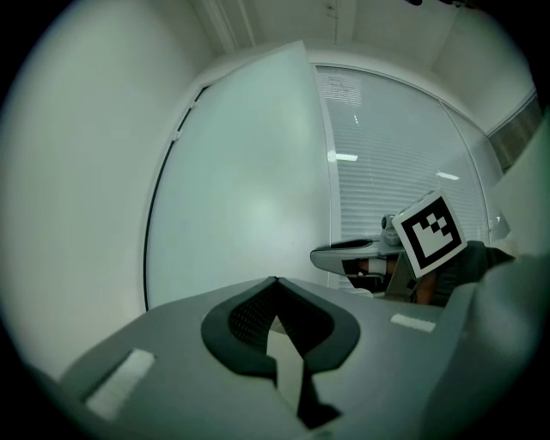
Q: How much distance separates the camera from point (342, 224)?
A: It's roughly 0.398 metres from the lens.
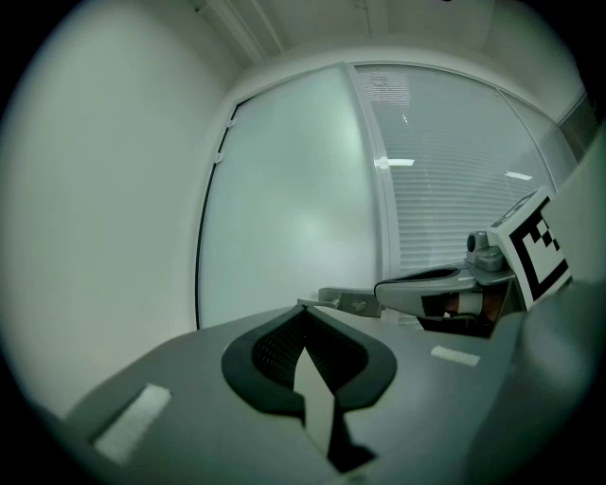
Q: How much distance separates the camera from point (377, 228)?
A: It's roughly 0.414 metres from the lens.
